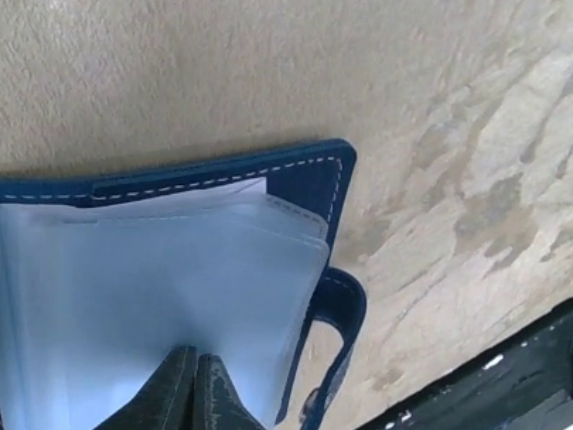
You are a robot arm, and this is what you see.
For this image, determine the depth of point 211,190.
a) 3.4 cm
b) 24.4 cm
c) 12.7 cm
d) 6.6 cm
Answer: c
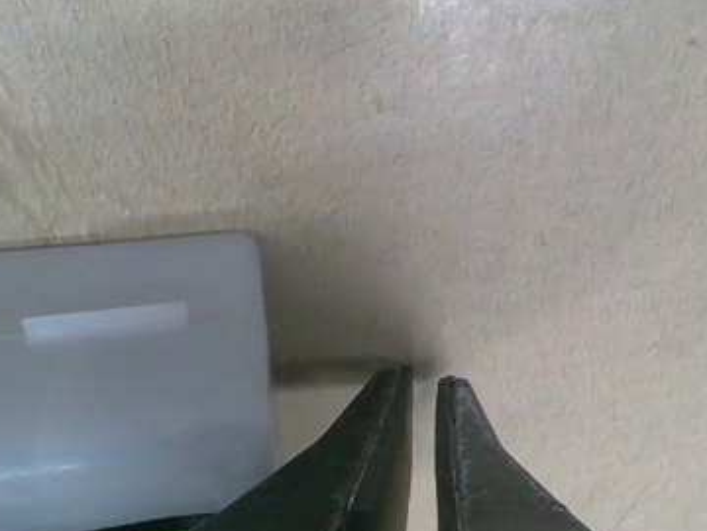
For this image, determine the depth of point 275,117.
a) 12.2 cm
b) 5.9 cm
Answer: a
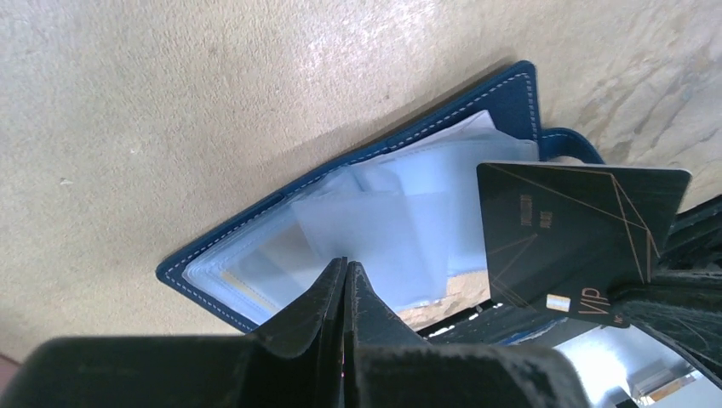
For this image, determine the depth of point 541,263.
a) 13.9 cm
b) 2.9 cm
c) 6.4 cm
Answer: a
